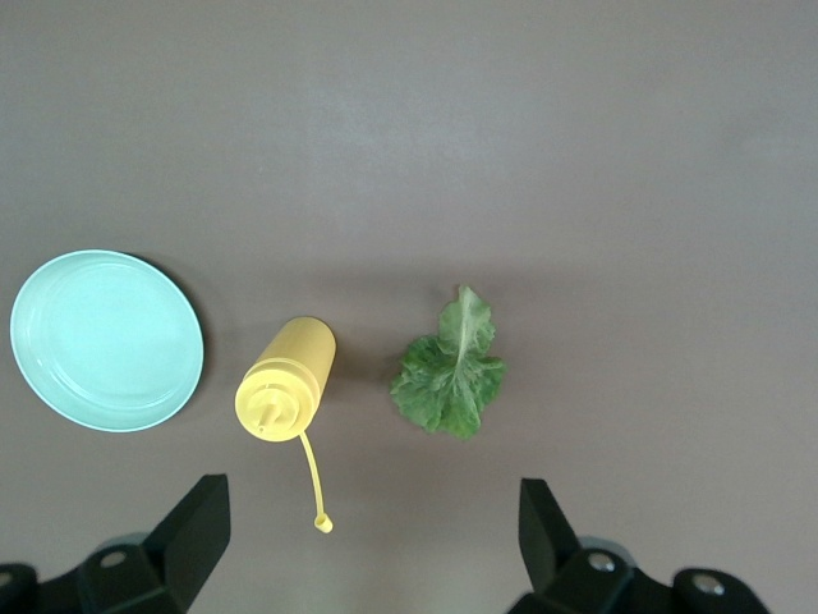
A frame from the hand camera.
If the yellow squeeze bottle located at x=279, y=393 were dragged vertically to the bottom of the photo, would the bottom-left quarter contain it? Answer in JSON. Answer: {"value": "yes"}
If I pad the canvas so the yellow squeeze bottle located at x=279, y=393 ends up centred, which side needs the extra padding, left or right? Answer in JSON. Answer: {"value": "left"}
